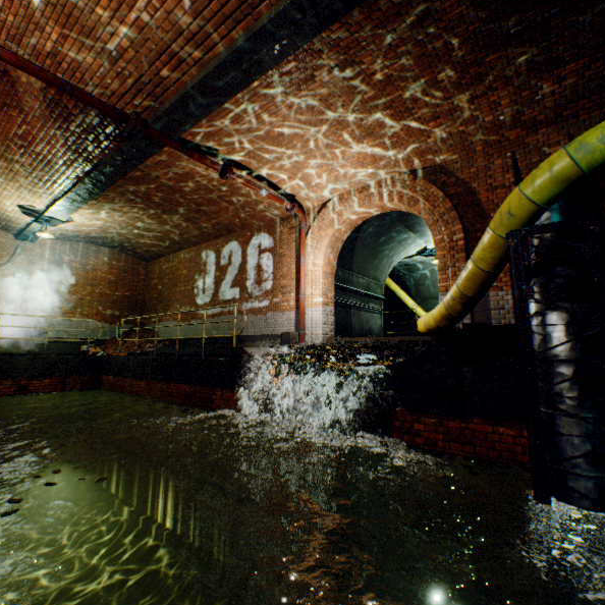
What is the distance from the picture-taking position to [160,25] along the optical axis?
4.43 meters

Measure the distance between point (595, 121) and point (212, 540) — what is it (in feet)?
37.2

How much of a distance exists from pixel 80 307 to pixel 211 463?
1003cm

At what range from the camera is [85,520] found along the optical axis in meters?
9.81

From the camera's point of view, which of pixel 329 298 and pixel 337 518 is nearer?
pixel 337 518

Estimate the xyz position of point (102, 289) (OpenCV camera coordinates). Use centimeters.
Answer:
(-882, -59, 1449)

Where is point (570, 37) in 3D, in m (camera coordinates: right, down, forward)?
(3.97, -3.92, 4.66)

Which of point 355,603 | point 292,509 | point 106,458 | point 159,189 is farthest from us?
point 106,458

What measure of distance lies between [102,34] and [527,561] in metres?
8.95

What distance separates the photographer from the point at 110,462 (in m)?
11.0

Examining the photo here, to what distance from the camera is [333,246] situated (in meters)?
9.50

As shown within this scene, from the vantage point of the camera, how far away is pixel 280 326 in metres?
9.95

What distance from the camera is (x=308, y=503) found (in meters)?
6.19

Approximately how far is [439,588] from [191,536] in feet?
19.2

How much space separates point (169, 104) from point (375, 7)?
3.54m

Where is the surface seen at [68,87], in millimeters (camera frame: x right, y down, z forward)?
(-3627, -3355, 5023)

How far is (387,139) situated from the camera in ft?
22.8

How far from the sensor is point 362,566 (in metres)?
5.40

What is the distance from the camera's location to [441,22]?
4414 millimetres

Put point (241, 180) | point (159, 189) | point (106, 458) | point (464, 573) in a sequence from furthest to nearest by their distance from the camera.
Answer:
point (106, 458) > point (159, 189) > point (241, 180) > point (464, 573)

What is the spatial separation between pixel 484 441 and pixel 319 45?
5940mm

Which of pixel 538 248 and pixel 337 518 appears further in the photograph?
pixel 337 518
